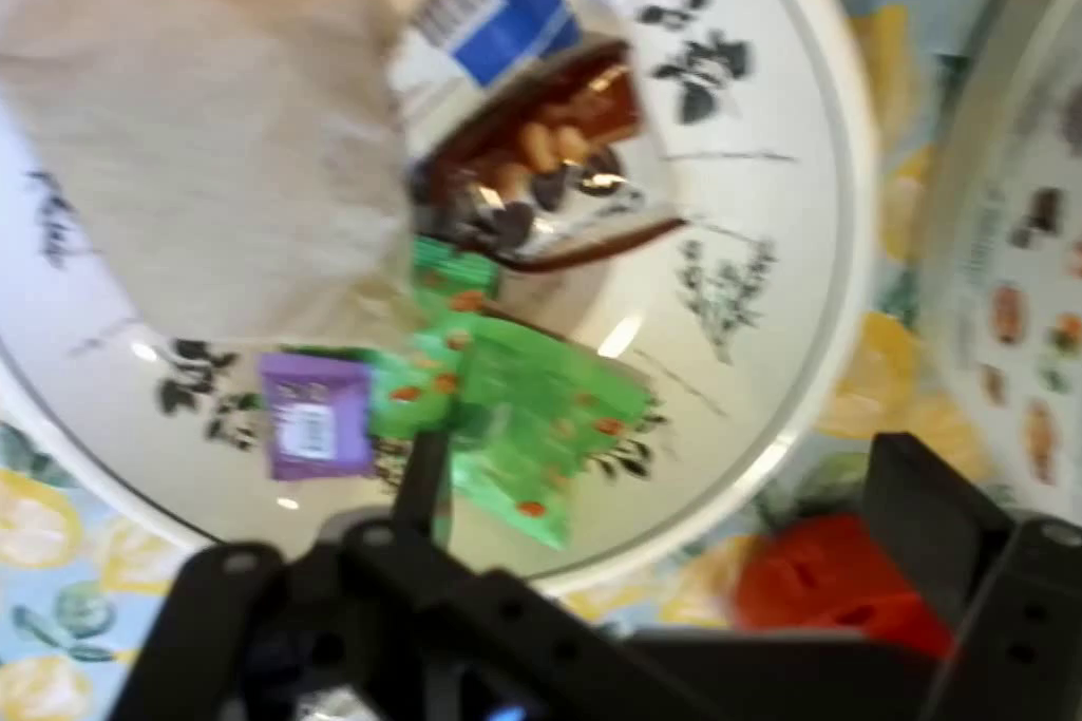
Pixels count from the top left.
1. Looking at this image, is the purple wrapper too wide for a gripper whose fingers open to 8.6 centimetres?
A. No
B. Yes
A
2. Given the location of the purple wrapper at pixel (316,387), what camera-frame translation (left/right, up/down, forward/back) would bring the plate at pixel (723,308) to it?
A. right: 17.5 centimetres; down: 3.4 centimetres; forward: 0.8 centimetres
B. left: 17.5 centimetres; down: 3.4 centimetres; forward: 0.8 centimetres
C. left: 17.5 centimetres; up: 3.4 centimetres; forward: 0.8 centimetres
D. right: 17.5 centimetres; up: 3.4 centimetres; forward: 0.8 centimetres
B
